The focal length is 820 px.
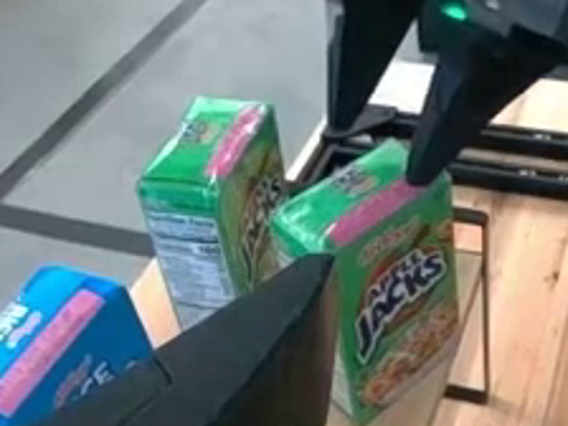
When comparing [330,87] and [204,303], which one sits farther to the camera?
[204,303]

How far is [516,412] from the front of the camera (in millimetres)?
568

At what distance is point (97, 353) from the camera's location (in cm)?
33.9

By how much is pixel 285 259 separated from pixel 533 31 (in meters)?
0.160

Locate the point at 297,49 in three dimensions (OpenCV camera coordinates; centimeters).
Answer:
(5.1, -52.7, 265.6)

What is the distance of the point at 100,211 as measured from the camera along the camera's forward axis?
7.253ft

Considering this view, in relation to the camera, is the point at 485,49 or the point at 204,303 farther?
the point at 204,303

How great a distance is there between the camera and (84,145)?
2.433 meters

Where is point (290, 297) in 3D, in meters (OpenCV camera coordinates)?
(0.001, 0.009, 0.092)

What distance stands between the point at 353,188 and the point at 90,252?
5.935 ft

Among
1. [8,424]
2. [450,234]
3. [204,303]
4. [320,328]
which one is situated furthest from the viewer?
[204,303]

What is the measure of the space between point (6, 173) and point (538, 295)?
1.998 meters

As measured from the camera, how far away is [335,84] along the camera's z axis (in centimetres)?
35.8

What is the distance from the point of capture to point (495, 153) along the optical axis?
0.762 meters

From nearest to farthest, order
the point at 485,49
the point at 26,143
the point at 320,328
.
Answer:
the point at 320,328 → the point at 485,49 → the point at 26,143

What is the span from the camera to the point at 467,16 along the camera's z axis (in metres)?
0.274

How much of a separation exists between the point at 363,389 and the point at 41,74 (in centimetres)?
255.5

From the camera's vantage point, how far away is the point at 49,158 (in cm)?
241.7

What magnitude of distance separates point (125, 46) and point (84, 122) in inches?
16.48

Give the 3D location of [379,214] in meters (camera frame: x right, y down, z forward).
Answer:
(0.041, 0.000, 0.346)

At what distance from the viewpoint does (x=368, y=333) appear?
1.227 ft

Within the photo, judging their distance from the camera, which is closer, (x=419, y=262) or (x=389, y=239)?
(x=389, y=239)

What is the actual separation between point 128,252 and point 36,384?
5.854ft
